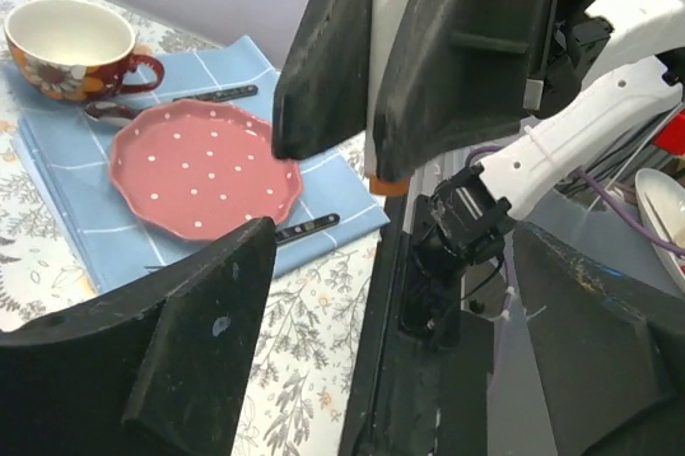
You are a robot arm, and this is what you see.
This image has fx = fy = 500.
From the hand's current position, the pink dotted plate at pixel [196, 172] is to the left.
Moving straight along its axis, the tool tip reaches the level of the pink dotted plate at pixel [196, 172] after twenty-six centimetres.
